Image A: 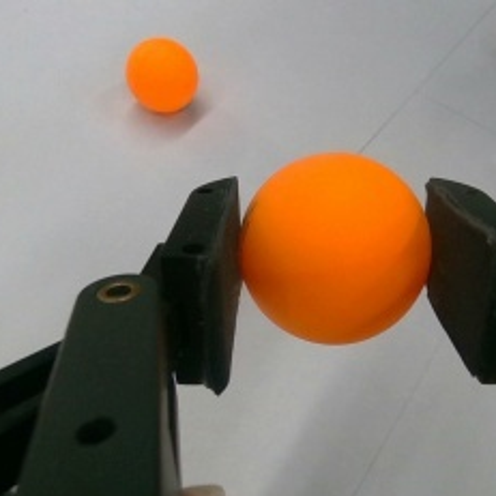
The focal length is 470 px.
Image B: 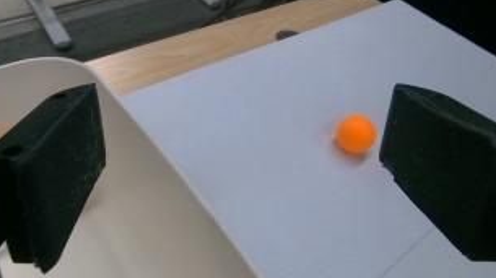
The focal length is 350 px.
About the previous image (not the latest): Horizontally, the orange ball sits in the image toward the left.
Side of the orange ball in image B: right.
